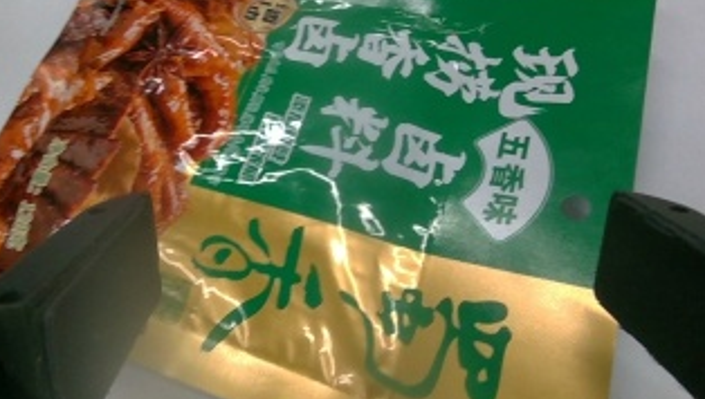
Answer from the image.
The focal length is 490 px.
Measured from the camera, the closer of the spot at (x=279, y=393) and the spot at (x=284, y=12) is the spot at (x=279, y=393).
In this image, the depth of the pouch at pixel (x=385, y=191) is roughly 0.154 metres.
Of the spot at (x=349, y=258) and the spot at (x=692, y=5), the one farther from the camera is the spot at (x=692, y=5).
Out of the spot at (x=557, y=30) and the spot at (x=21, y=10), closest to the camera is the spot at (x=557, y=30).
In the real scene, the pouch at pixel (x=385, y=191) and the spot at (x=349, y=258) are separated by 0.024 metres, point to point.
